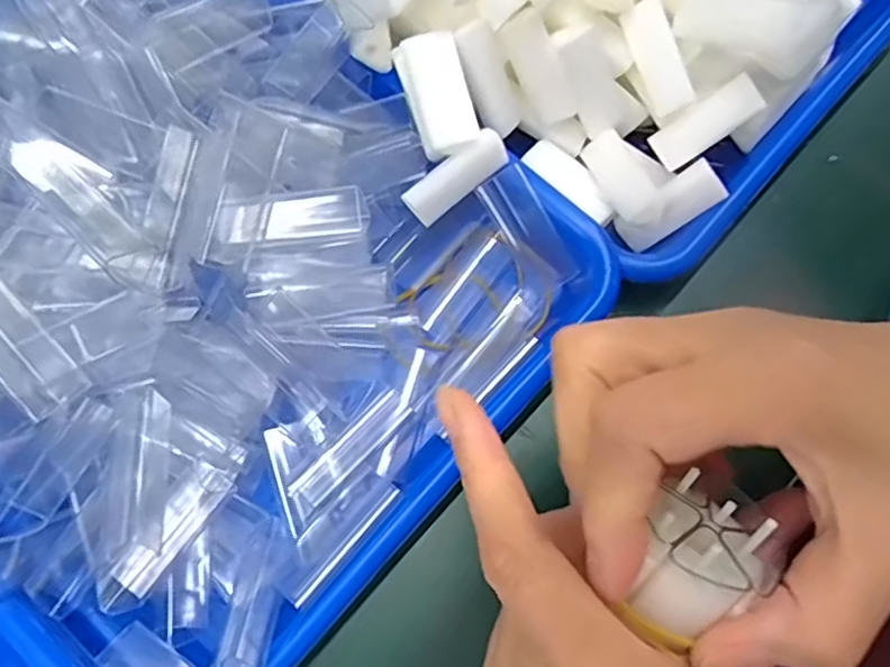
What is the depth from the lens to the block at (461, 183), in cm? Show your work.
Opposite edges: (412, 213), (502, 140)
True size parallel to the image plane ≈ 4.8 cm
Size in pixels = √((502 - 412)² + (213 - 140)²) = 116 px
Focal length ≈ 690 px
Depth = focal length × true size / size in pixels = 690 × 4.8 / 116 = 28.6 cm
